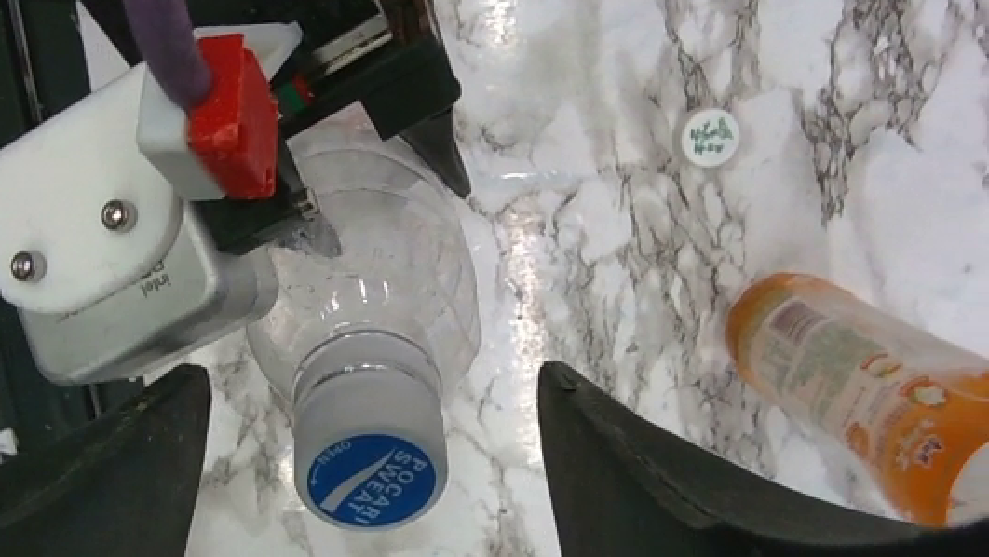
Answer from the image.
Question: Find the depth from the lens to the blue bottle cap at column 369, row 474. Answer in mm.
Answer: 138 millimetres.

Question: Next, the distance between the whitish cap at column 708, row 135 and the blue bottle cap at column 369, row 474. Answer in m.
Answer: 0.294 metres.

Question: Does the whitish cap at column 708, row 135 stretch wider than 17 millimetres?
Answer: Yes.

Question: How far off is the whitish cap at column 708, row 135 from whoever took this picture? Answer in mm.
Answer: 361 millimetres.

